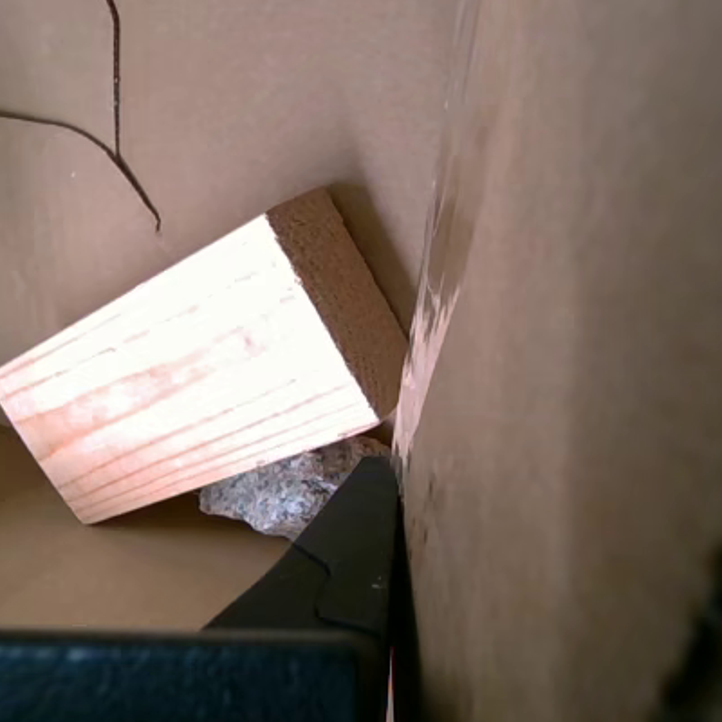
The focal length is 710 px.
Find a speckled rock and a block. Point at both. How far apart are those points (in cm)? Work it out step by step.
Speckled rock: pixel (277, 497), depth ≈ 20.8 cm
Block: pixel (257, 352), depth ≈ 17.5 cm
Difference in the image plane ≈ 4.2 cm
Depth difference = 20.8 − 17.5 = 3.3 cm
Total distance = √(difference in the image plane² + depth difference²) = √(4.2² + 3.3²) = 5.3 cm
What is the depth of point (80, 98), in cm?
21.8
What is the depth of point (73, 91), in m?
0.22
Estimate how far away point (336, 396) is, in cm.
17.0
